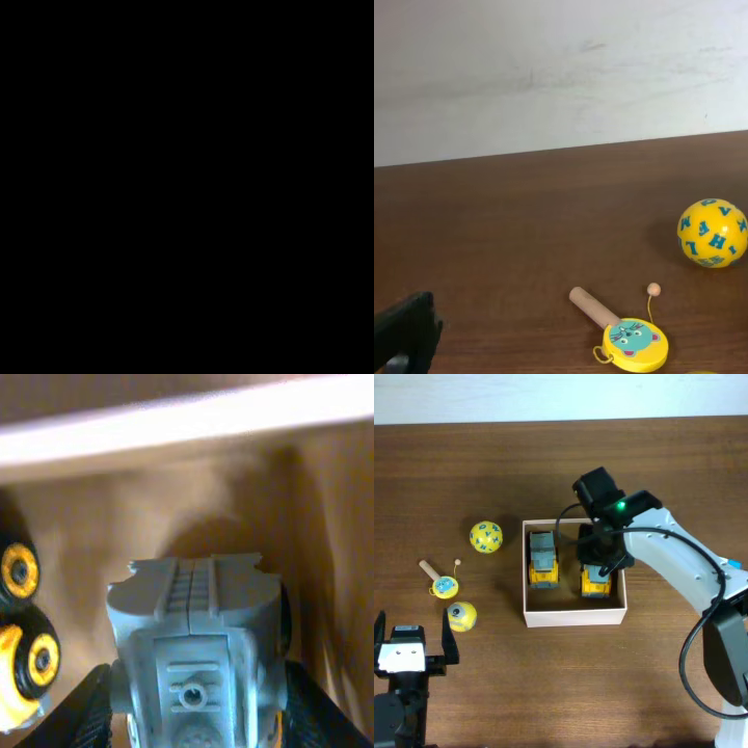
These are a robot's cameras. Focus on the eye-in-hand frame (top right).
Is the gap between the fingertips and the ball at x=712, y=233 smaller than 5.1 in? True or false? False
